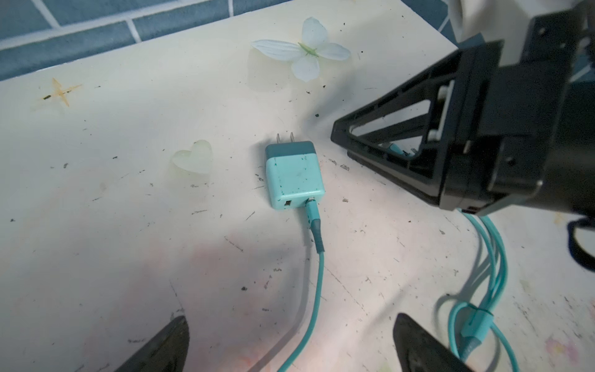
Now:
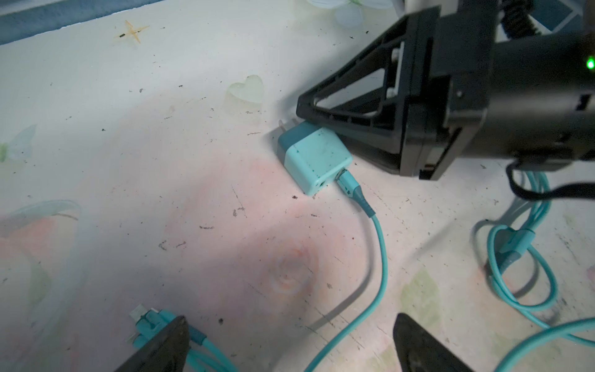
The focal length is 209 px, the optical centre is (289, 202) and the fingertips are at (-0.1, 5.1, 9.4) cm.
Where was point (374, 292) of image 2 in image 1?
out of view
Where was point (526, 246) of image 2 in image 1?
[487, 327]
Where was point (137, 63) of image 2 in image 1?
[63, 131]
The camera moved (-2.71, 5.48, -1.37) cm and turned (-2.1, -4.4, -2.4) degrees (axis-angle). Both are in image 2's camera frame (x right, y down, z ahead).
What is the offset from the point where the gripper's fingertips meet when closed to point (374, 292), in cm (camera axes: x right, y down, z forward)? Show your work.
Match in image 1: out of view, so can't triangulate
Depth by eye ≈ 14.6 cm
Right of the camera ≈ 6.0 cm
Down from the camera ≈ 5.8 cm
Offset = (right, down, depth) - fingertips = (6.0, 5.8, 14.6) - (-0.1, 5.1, 9.4) = (6.1, 0.7, 5.2) cm
Would closing now pinch that exact spot? no
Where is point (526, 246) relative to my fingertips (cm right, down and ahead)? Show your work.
Match in image 1: (487, 327)
Lens distortion: small
Without the rotation = (487, 327) rotated by (2.1, 4.4, 2.4) degrees = (509, 335)
Disparity in y = 335 - 246 = 89 px
Pixels from centre = 335 - 202 = 133 px
Depth = (focal length * move down - pixels from centre * move ahead) / disparity = (209 * 5.48 - 133 * (-1.37)) / 89 = (1145.32 - (-182.21)) / 89 = 1327.53 / 89 = 14.9 cm
Right of the camera ≈ 17.0 cm
Down from the camera ≈ 2.8 cm
Offset = (right, down, depth) - fingertips = (17.0, 2.8, 14.9) - (-0.1, 5.1, 9.4) = (17.1, -2.3, 5.5) cm
Would closing now pinch that exact spot? no
